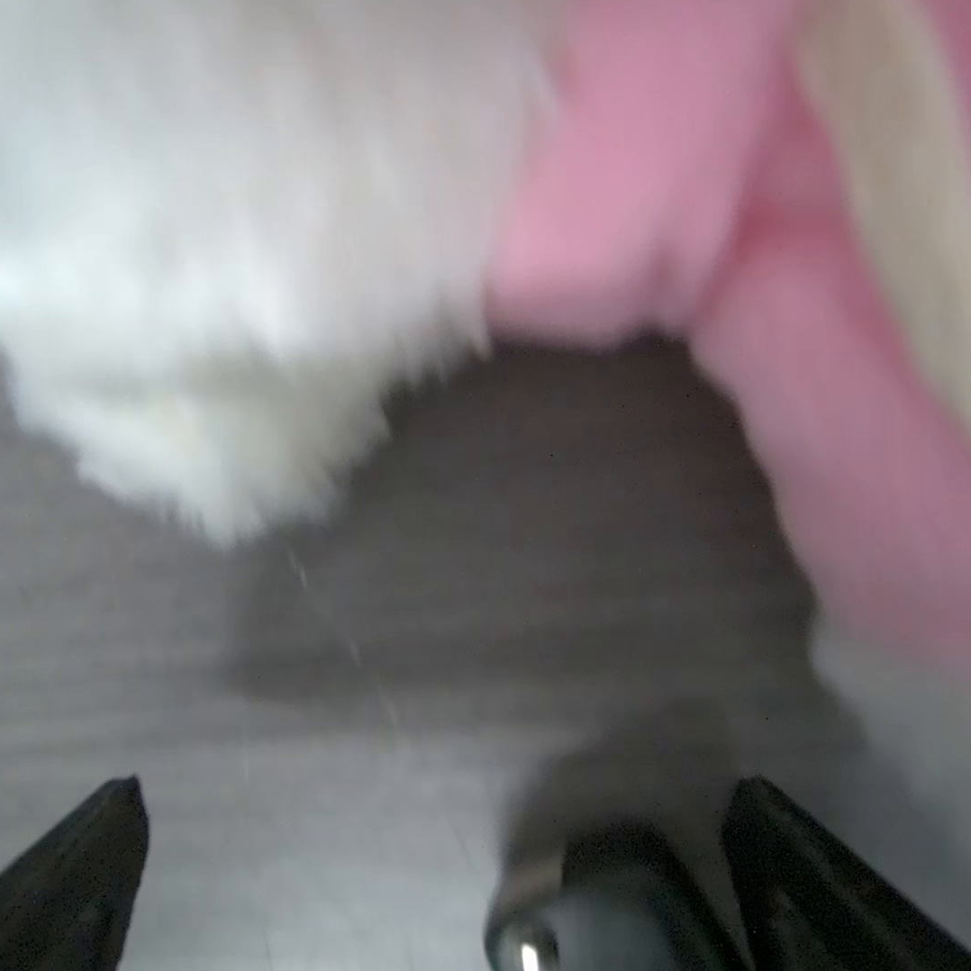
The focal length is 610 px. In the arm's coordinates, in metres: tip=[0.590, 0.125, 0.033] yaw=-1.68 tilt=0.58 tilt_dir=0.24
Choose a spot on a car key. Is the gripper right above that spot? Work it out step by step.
Car key: pixel (606, 901)
Where the gripper would land: (478, 768)
Offset right in the image: about 0.022 m
Offset up in the image: about -0.011 m
Image right, in the arm's axes = (cos(yaw), sin(yaw)) = (cos(-1.68), sin(-1.68)) = (-0.109, -0.994)
Image up, in the arm's axes = (-sin(yaw), cos(yaw)) = (0.994, -0.109)
Move = offset right * image right + offset up * image up = 0.022 * (-0.109, -0.994) + (-0.011) * (0.994, -0.109) = (-0.013, -0.021) m
Target = tip + move = (0.590, 0.125) + (-0.013, -0.021) = (0.577, 0.104) m
Length of the move = sqrt((-0.013)^2 + (-0.021)^2) = 0.025 m
Lined up (within 0.02 m)? 0.025 >= 0.02, so no
